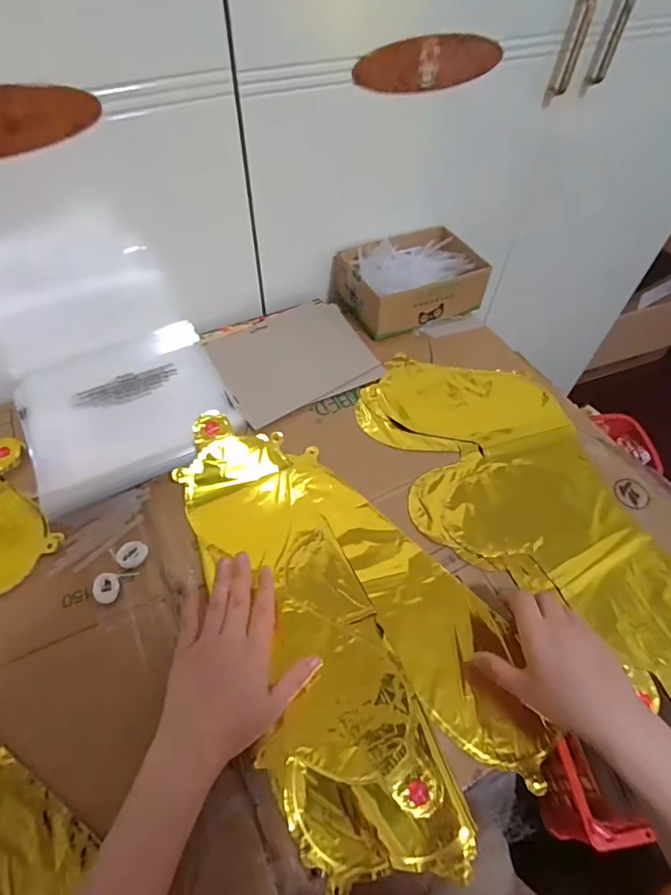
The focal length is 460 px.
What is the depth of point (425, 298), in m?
0.65
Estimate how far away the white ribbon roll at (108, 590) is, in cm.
42.8
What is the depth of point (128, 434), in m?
0.53
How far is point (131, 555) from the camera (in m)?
0.44
